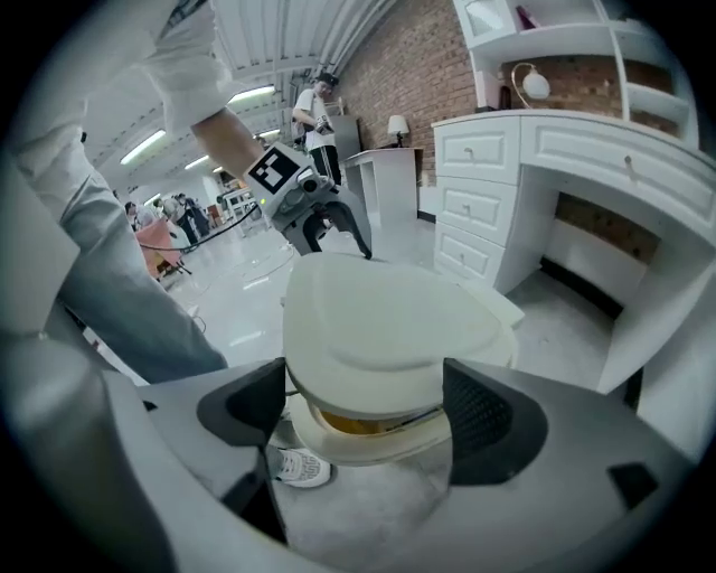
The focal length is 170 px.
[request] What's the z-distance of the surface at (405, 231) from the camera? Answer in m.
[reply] 1.492
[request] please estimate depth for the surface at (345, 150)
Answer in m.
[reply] 2.192
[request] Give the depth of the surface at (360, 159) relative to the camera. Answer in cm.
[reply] 141.8
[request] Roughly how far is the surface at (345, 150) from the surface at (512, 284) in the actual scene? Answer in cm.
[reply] 271.1
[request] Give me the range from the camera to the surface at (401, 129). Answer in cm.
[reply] 130.2
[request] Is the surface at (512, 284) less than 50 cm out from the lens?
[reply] Nope
